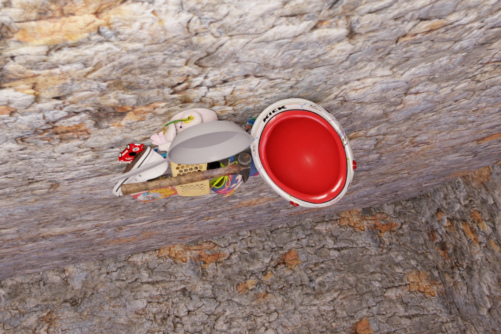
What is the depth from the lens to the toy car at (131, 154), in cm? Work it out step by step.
Opposite edges: (120, 163), (139, 143)
Physical size across the view: about 7.3 cm
Apparent size = sqrt((139 - 120)^2 + (163 - 143)^2) = 28 px
Focal length: about 430 px
Depth = focal length * physical size / apparent size = 430 * 7.3 / 28 = 112.1 cm
